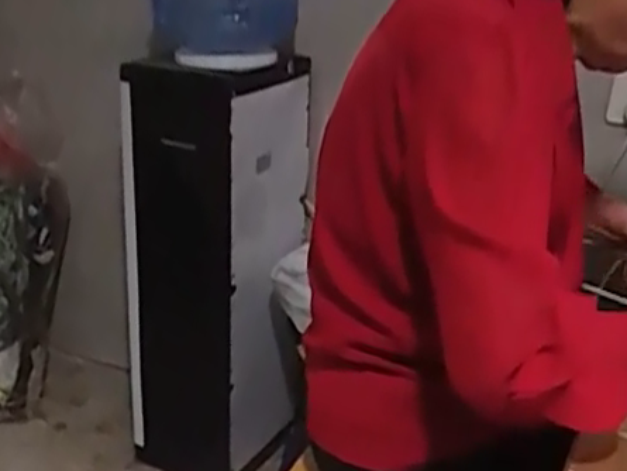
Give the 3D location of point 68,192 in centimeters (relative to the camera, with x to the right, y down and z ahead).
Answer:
(-47.5, -8.3, 169.5)

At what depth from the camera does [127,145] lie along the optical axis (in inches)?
55.77

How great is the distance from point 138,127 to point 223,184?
184 millimetres

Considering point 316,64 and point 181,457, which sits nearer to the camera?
point 316,64

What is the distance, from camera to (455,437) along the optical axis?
2.703ft

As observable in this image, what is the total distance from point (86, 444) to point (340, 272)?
112.8cm

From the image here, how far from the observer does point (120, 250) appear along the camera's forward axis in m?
1.551

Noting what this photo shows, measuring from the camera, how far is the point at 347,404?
88.4 centimetres

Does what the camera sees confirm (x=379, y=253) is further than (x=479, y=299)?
Yes

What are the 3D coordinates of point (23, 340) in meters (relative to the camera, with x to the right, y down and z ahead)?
(-0.584, 0.211, 1.755)

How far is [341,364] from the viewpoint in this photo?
0.872 m

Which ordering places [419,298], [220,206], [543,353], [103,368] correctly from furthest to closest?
[103,368] > [220,206] > [419,298] > [543,353]

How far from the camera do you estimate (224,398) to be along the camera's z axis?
145.0 centimetres

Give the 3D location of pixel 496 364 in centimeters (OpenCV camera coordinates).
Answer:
(14.3, 10.1, 69.2)

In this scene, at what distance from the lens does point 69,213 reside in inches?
67.90

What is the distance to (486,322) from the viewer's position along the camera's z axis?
69.1cm

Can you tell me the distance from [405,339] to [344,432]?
0.444 feet

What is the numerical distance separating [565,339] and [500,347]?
0.160 ft

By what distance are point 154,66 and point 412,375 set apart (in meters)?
0.741

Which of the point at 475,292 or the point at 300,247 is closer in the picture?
the point at 475,292

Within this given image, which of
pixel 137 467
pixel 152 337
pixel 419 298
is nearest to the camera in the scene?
pixel 419 298

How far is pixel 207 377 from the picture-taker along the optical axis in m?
1.446

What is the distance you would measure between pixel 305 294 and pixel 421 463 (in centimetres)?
59.6
